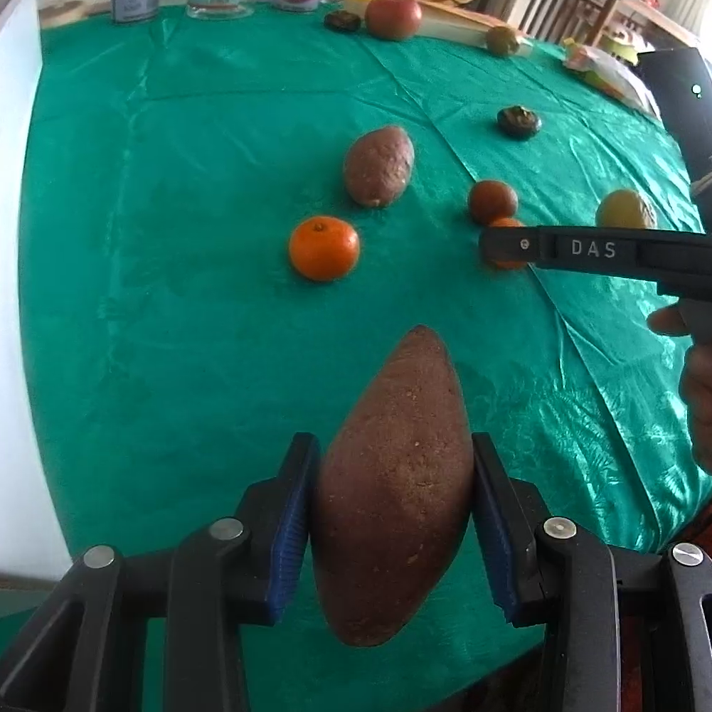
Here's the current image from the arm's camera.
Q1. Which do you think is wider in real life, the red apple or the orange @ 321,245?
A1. The red apple

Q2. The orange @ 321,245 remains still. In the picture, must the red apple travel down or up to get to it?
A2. Down

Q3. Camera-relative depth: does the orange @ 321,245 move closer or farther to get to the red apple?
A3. Farther

